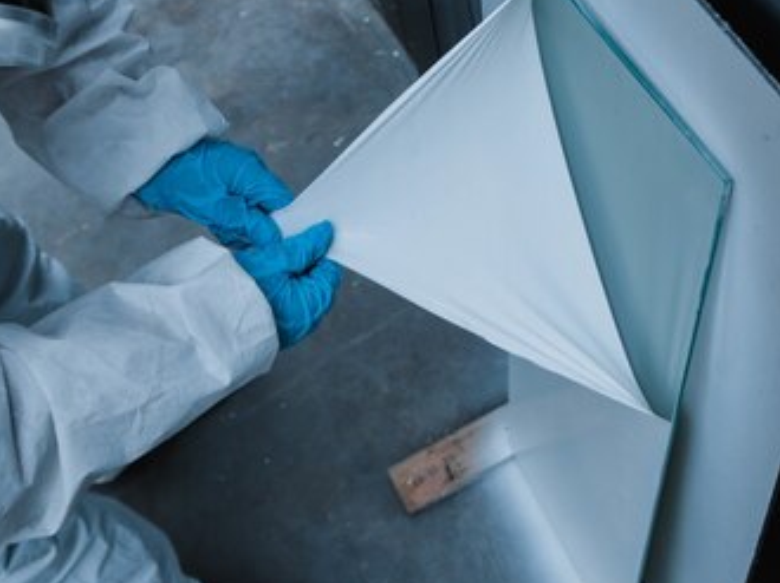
Let's figure out how wide the wooden shim on floor seen at (x=452, y=461) is. Answer: Approx. 0.057 meters
Let's figure out how wide the blue latex glove seen at (x=221, y=192) is. Answer: Approx. 0.085 meters
Need the farther of the blue latex glove seen at (x=221, y=192) and the wooden shim on floor seen at (x=452, y=461) from the camera. Answer: The wooden shim on floor
What is the Euclidean distance between the blue latex glove seen at (x=221, y=192) and the wooden shim on floor seen at (x=452, y=461)? Answer: Approx. 0.438 meters
